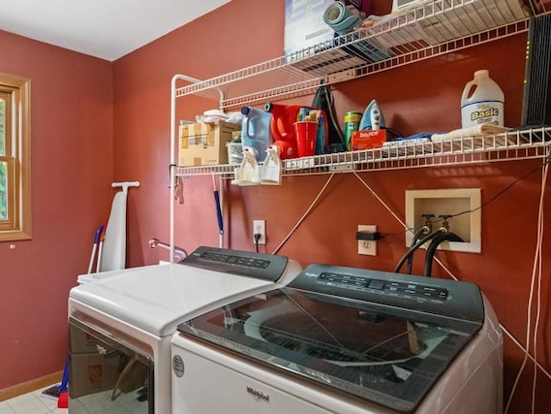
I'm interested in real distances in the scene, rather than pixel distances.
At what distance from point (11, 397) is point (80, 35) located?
7.86 feet

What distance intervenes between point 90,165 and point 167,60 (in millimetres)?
1001

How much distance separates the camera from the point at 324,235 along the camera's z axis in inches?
63.2

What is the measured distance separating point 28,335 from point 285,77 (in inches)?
93.2

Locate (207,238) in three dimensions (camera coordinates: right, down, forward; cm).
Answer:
(-39, 18, 213)

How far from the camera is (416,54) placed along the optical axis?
135 centimetres

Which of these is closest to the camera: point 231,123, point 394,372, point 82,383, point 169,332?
point 394,372

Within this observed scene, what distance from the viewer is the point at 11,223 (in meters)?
2.44

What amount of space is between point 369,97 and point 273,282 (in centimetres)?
82

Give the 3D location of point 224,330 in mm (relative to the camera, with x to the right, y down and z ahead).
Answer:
(-133, 318, 952)

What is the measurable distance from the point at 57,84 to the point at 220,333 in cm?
246

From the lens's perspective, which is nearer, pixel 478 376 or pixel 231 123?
pixel 478 376

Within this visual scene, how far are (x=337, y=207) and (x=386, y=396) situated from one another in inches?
39.0

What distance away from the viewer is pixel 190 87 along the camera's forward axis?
1.89m

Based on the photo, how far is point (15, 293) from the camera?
7.87ft

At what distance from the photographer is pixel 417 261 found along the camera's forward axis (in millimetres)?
1344

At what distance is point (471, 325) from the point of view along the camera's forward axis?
0.90 meters

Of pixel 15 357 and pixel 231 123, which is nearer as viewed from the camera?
pixel 231 123

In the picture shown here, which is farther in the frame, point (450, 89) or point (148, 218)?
point (148, 218)

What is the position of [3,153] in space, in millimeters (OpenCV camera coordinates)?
(-1811, -354, 2424)

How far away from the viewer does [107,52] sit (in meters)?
2.72

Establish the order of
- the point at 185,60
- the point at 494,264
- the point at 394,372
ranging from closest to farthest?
1. the point at 394,372
2. the point at 494,264
3. the point at 185,60

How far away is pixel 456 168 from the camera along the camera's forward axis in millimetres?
1250
